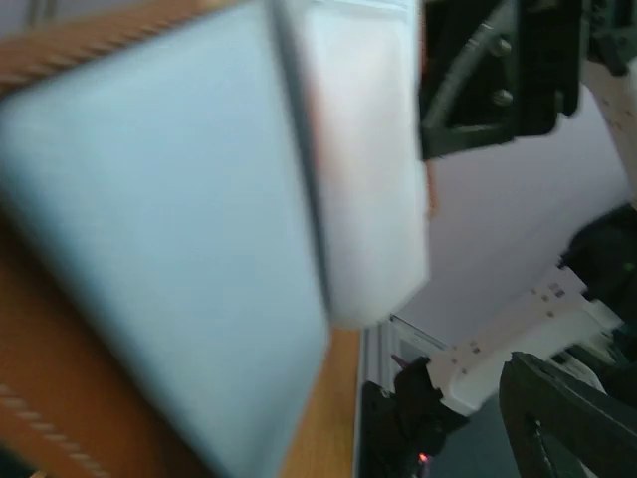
Report the depth value at point [365, 205].
1) 6 centimetres
2) 12 centimetres
2
Find the distance between point [295, 270] and point [470, 240].
1) 67 centimetres
2) 33 centimetres
3) 17 centimetres
4) 8 centimetres
1
Could you tell me how far apart point [509, 220] and point [629, 168] really are?
1) 20 centimetres
2) 71 centimetres
3) 135 centimetres
4) 37 centimetres
4
Please give distance of point [297, 385] from point [365, 205].
1) 6 centimetres
2) 8 centimetres
1
